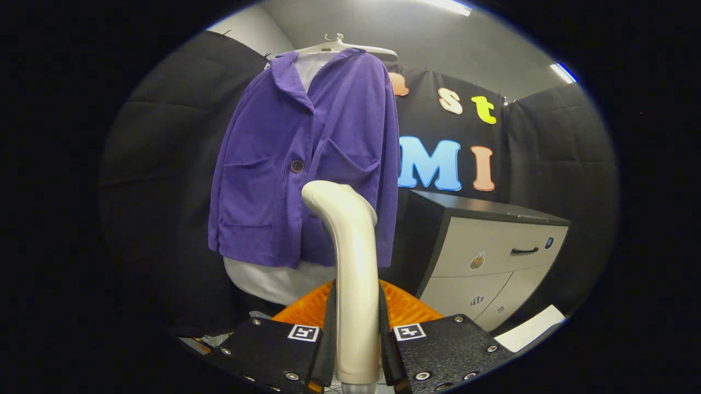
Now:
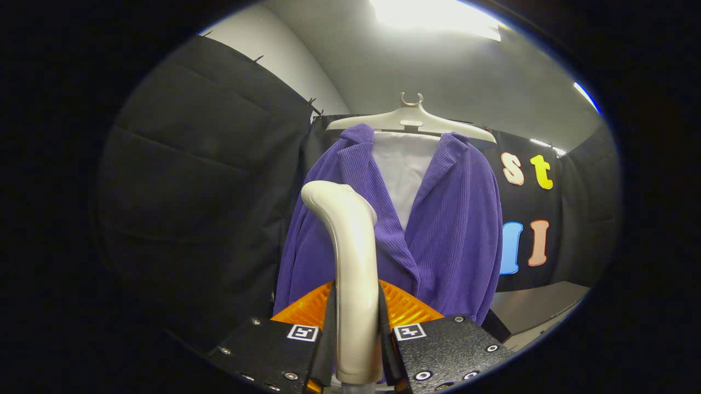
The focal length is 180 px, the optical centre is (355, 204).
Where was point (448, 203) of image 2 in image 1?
[339, 78]
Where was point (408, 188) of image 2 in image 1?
[314, 76]
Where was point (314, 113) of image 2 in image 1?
[267, 63]
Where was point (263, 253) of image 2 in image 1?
hidden
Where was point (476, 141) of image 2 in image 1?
[379, 54]
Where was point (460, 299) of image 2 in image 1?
[356, 138]
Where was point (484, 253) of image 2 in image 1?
[372, 106]
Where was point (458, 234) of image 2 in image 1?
[343, 91]
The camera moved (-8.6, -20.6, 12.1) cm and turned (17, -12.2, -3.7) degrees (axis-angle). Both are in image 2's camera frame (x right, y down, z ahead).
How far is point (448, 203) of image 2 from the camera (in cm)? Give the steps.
Same point in image 1: (339, 78)
Lens distortion: too large to triangulate
Depth: about 24.2 cm
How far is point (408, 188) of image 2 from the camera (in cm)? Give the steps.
Same point in image 1: (314, 76)
Lens distortion: too large to triangulate
Depth: about 27.6 cm
